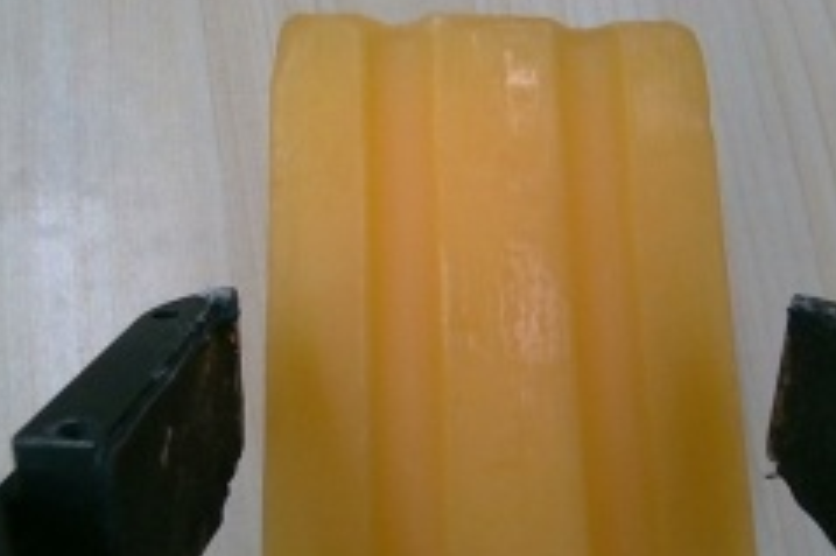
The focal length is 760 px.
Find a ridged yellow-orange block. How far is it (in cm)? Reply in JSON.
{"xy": [508, 519], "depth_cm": 10.7}
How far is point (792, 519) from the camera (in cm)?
19.7
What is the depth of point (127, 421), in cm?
6.8
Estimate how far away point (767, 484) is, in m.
0.199
